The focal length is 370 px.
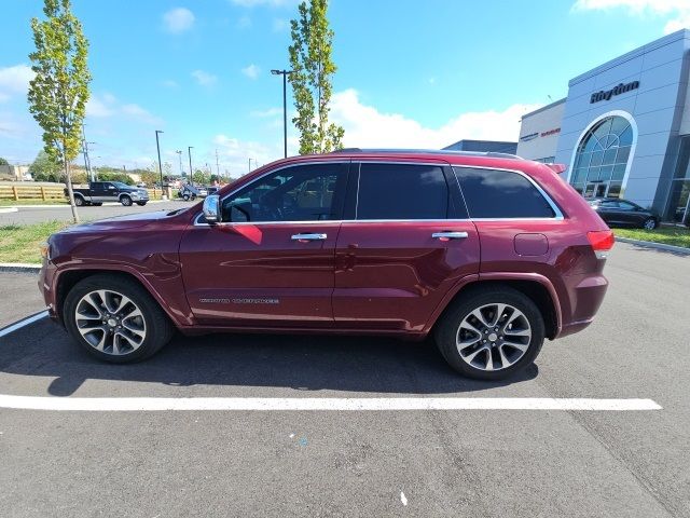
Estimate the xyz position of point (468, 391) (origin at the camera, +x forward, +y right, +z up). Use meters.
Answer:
(3.10, 1.03, -1.10)

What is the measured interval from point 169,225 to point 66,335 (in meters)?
2.01

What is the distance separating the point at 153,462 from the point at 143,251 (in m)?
1.67

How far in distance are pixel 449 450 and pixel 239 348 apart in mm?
2226

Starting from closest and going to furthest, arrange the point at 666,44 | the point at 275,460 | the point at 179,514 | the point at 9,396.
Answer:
the point at 179,514, the point at 275,460, the point at 9,396, the point at 666,44

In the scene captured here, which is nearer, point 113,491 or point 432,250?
point 113,491

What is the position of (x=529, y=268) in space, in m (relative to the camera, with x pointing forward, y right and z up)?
(3.00, 1.49, -0.07)

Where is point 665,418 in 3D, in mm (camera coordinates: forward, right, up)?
(2781, 2391, -1186)

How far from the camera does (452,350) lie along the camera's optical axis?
3191 millimetres

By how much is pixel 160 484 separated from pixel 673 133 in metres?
27.3

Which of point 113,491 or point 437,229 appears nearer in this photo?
point 113,491

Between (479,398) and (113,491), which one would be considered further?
(479,398)

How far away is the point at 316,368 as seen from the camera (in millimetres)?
3383

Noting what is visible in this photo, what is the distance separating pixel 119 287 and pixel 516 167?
360cm

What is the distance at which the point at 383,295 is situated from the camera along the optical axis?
3.06 m

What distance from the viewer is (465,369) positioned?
3229 mm

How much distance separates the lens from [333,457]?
2.35 meters

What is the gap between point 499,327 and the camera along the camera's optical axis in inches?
124

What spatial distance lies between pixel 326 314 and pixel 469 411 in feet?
4.39

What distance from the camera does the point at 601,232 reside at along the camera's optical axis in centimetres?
310

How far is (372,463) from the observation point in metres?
2.29

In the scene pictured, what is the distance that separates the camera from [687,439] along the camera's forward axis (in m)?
2.55

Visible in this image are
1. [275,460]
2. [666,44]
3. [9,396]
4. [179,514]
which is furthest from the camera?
[666,44]
